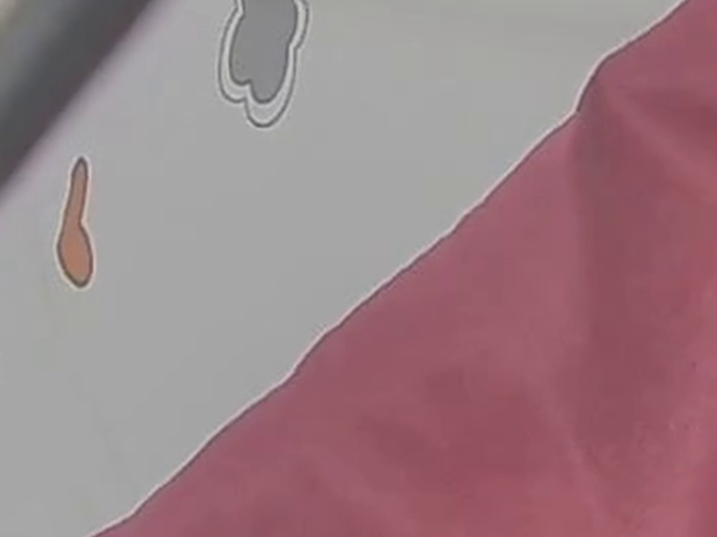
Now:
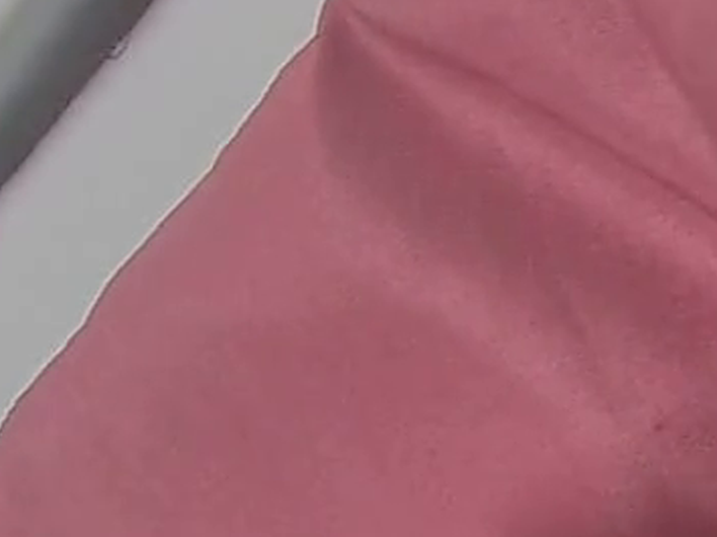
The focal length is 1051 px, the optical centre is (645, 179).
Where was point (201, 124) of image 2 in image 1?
[369, 200]
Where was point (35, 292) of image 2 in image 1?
[160, 340]
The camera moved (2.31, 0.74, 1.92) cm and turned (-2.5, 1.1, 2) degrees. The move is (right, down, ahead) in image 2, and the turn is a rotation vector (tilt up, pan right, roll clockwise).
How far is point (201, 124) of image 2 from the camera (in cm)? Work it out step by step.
Same point in image 1: (369, 200)
Lens distortion: too large to triangulate
Depth by eye ≈ 18.6 cm
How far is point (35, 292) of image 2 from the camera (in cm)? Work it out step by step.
Same point in image 1: (160, 340)
Lens distortion: too large to triangulate
Depth by eye ≈ 25.4 cm
